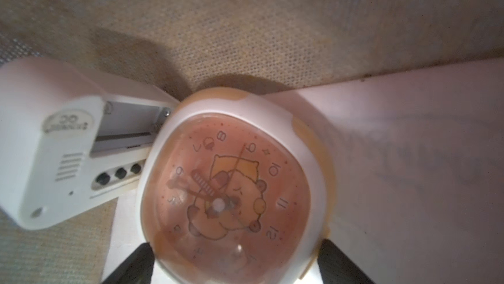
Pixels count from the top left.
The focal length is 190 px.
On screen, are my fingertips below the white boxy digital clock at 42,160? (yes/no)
yes
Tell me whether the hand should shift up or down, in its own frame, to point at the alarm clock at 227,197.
up
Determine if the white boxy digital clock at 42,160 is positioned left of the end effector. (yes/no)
yes
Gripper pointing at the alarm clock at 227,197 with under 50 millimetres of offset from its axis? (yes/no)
yes
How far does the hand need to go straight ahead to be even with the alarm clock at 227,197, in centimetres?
about 1.3 centimetres
